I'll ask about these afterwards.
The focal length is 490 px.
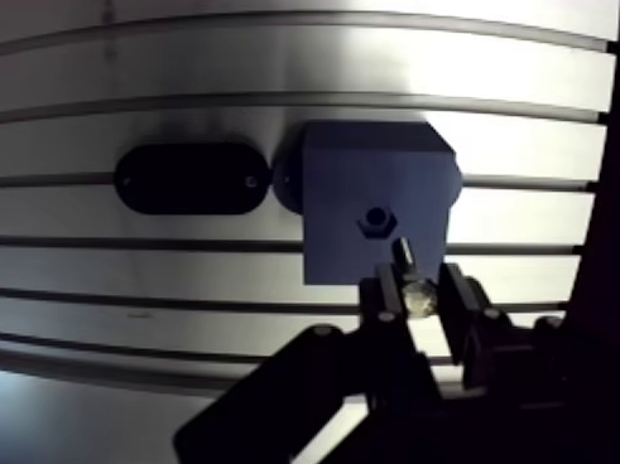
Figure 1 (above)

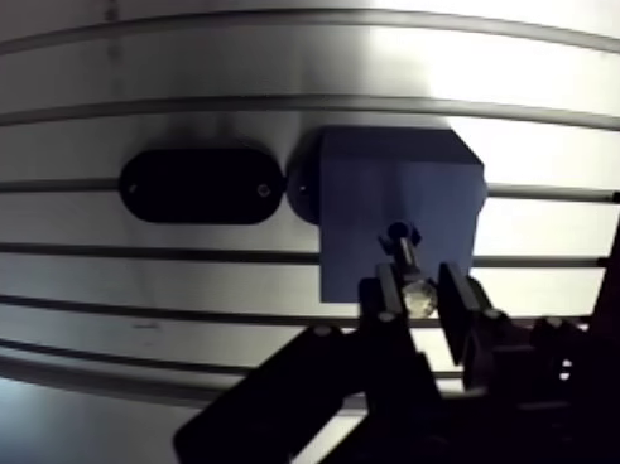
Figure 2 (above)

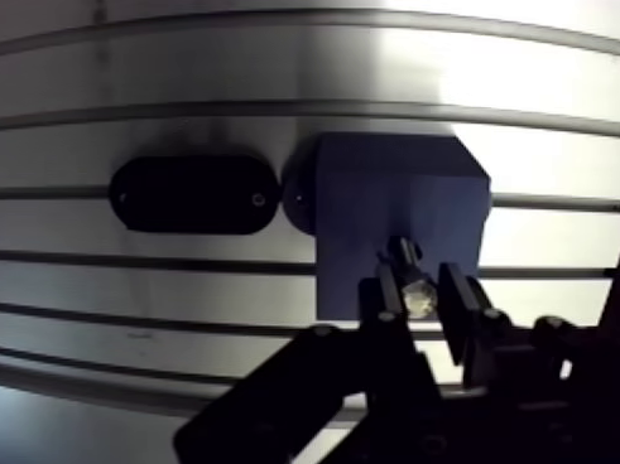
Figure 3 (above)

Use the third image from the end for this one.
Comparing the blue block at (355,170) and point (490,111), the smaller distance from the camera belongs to the blue block at (355,170).
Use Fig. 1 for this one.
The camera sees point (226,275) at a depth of 34.0cm.
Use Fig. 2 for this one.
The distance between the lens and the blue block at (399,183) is 21.3cm.
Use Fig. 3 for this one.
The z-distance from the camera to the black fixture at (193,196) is 26.7cm.
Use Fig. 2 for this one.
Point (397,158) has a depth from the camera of 21.2cm.
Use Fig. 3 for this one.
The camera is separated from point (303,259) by 29.7cm.
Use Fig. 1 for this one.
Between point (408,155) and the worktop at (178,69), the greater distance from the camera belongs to the worktop at (178,69).
